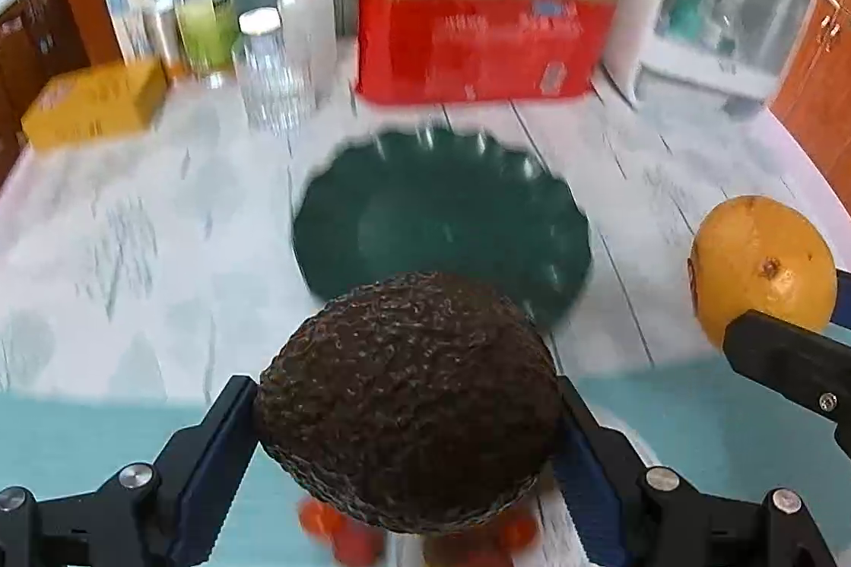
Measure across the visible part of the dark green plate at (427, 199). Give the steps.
Actual size ~ 23.9 cm
Edge pixels: (302, 202), (589, 241)
Size in pixels = sqrt((589 - 302)**2 + (241 - 202)**2) = 290 px
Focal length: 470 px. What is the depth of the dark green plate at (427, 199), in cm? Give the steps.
Distance from the camera = focal length * actual size / size in pixels = 470 * 23.9 / 290 = 38.7 cm
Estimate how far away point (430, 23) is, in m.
0.395
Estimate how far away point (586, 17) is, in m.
0.408
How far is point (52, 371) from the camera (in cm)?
30.2
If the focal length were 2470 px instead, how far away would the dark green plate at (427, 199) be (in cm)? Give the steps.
Distance from the camera = focal length * actual size / size in pixels = 2470 * 23.9 / 290 = 203.6 cm
